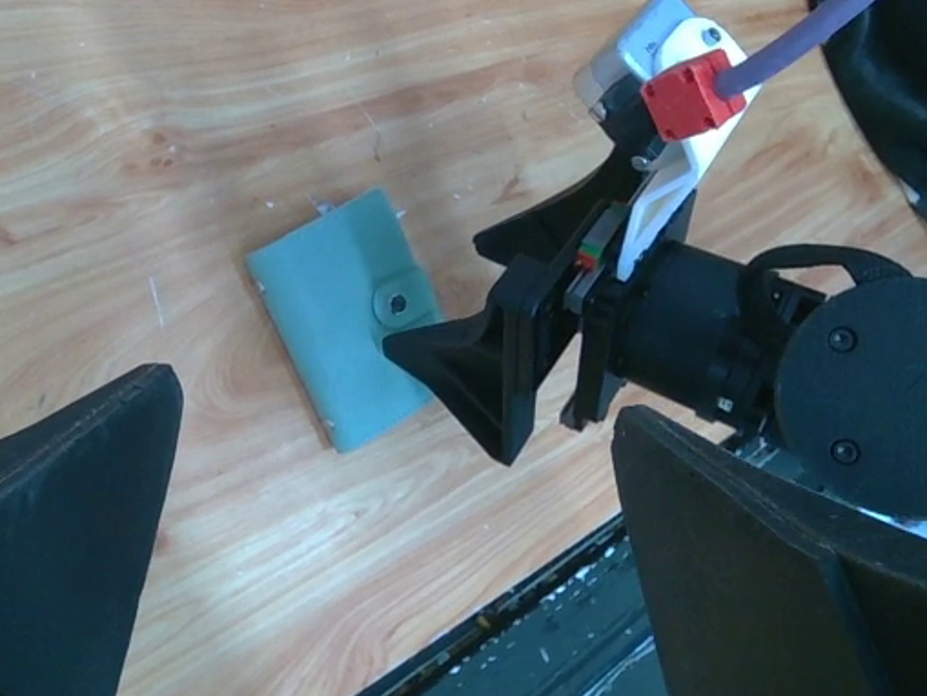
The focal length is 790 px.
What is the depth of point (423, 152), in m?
0.417
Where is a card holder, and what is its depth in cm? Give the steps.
Pixel: (345, 285)
Edge pixels: (313, 222), (405, 416)
Apparent size = √((405 - 313)² + (416 - 222)²) = 215 px
Real size ≈ 10.2 cm
Distance = focal length × real size / apparent size = 790 × 10.2 / 215 = 37.5 cm
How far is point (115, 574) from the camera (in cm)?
12.0
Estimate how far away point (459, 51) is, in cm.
43.2
